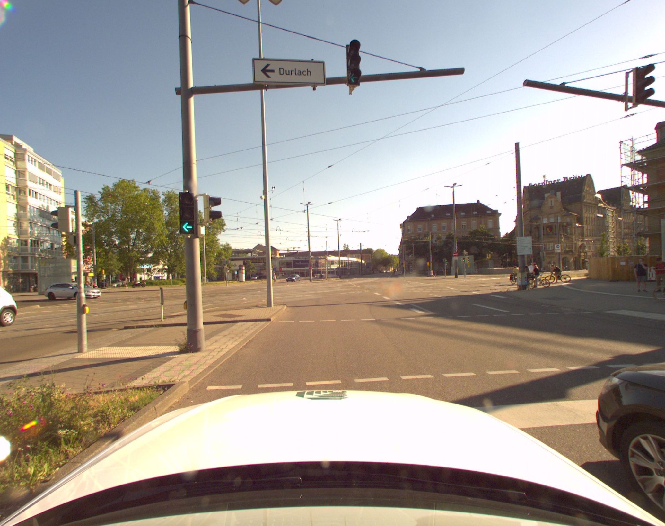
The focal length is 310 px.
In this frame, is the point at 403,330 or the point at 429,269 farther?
the point at 429,269

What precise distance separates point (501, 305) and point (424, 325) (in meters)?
7.31

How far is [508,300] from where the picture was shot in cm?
1691

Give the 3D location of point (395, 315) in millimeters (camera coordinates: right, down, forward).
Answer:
(2330, 1928, 11652)

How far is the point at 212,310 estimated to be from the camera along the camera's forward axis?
13.9 m

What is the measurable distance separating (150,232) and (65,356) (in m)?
56.0

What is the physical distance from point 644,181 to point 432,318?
3173 cm

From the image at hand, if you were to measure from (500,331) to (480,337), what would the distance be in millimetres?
1110

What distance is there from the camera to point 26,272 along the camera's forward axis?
47458mm

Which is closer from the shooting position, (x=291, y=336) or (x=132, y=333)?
(x=291, y=336)

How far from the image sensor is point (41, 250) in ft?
169

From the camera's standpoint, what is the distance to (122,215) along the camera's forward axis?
173 feet

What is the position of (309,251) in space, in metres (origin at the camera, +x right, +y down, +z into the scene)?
(-4.26, -2.03, 55.13)

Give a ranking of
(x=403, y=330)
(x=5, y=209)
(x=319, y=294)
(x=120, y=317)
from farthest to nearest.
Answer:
(x=5, y=209), (x=319, y=294), (x=120, y=317), (x=403, y=330)

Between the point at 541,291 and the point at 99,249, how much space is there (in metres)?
60.2

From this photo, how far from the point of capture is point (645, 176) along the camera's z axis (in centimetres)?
2756

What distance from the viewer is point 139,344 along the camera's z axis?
7154 mm

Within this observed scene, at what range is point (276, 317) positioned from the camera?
35.5 ft

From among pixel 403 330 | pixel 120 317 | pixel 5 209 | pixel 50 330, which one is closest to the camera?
pixel 403 330

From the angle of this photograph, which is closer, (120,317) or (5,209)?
(120,317)

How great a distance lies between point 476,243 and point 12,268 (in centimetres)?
9024

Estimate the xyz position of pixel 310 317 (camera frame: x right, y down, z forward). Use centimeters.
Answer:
(-82, 193, 1120)

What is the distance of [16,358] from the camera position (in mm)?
6206
